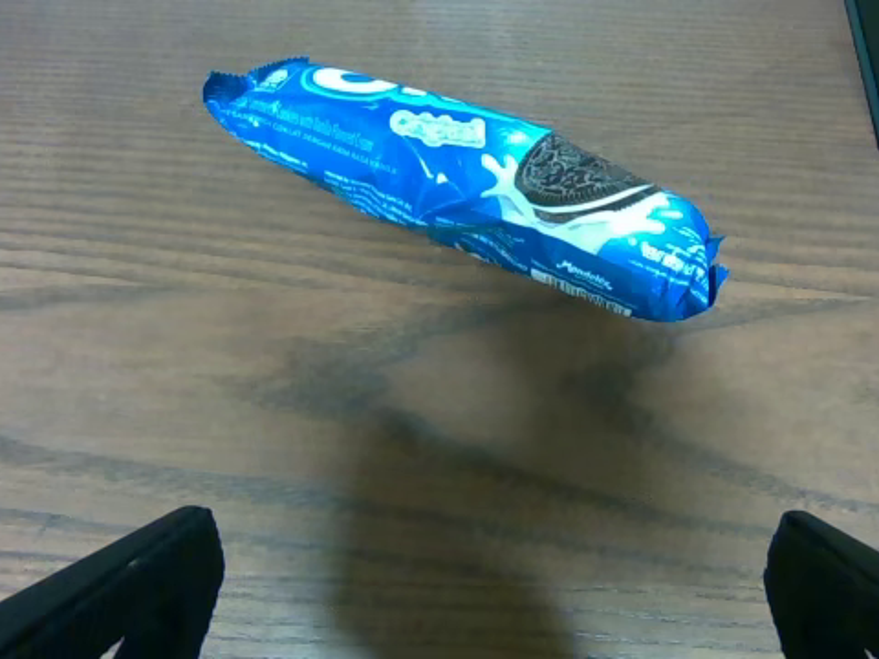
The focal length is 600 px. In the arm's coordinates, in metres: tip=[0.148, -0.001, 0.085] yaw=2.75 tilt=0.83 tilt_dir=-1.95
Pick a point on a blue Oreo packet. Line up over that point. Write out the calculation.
Blue Oreo packet: at (455, 171)
Spot straight below the gripper: (487, 552)
Offset right in the image ≈ -0.013 m
Offset up in the image ≈ 0.115 m
Image right, in the arm's axes = (cos(yaw), sin(yaw)) = (cos(2.75), sin(2.75)) = (-0.924, 0.382)
Image up, in the arm's axes = (-sin(yaw), cos(yaw)) = (-0.382, -0.924)
Move = offset right × image right + offset up × image up = -0.013 × (-0.924, 0.382) + 0.115 × (-0.382, -0.924) = (-0.032, -0.111) m
New position = tip + move = (0.148, -0.001) + (-0.032, -0.111) = (0.116, -0.112) m
Length of the move = √((-0.032)² + (-0.111)²) = 0.116 m
Lined up before the move (within 0.02 m)? 0.116 ≥ 0.02, so no
